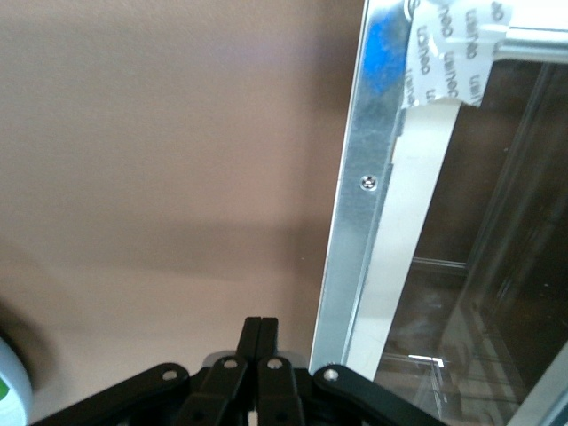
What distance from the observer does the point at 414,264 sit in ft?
0.673

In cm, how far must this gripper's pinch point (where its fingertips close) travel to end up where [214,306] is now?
9.5

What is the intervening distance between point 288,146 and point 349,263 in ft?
0.218

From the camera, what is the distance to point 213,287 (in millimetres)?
230

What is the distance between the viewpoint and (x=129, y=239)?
0.216 m

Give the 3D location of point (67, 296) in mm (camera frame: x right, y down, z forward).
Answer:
(-161, 61, 247)

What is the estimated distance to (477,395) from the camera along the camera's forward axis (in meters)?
0.259

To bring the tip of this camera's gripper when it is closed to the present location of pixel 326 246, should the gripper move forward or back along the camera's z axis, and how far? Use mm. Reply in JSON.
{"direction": "forward", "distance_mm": 51}

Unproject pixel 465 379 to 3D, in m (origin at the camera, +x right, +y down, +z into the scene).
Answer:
(0.132, 0.124, 0.252)

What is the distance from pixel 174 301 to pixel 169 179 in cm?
9.5

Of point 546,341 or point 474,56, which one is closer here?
point 474,56

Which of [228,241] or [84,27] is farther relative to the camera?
[228,241]

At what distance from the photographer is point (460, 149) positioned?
0.169 metres

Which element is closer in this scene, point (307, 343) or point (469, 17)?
point (469, 17)

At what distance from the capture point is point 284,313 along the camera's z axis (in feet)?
0.775

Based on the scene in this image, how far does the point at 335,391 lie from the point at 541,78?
0.523ft

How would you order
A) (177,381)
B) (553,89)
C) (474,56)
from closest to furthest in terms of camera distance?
(177,381) < (474,56) < (553,89)

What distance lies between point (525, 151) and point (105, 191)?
0.228 meters

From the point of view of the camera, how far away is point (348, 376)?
100 mm

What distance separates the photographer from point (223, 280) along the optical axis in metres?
0.226

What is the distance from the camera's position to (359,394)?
92 mm

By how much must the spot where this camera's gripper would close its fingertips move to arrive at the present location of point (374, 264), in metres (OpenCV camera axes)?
(0.059, -0.024, 0.043)

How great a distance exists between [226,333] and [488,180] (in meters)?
0.197

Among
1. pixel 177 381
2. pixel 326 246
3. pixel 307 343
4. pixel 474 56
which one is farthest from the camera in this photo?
pixel 307 343

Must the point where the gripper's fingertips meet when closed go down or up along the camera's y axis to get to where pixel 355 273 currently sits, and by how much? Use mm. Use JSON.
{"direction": "up", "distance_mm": 23}

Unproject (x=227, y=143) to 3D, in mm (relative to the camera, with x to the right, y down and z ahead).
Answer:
(-32, -37, 180)

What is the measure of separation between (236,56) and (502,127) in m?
0.131
